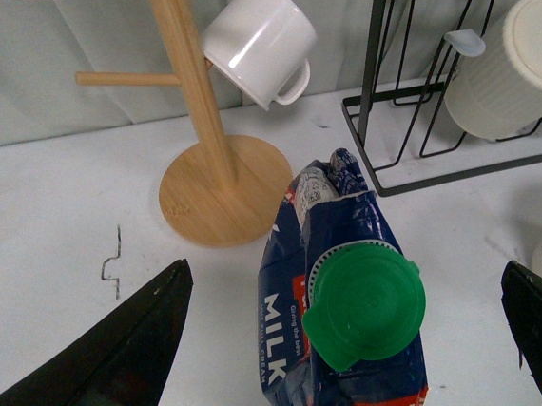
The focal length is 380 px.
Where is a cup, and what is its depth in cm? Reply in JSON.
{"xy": [259, 42], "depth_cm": 25.0}
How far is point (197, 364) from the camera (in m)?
0.279
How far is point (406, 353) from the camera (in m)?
0.105
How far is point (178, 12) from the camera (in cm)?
20.9
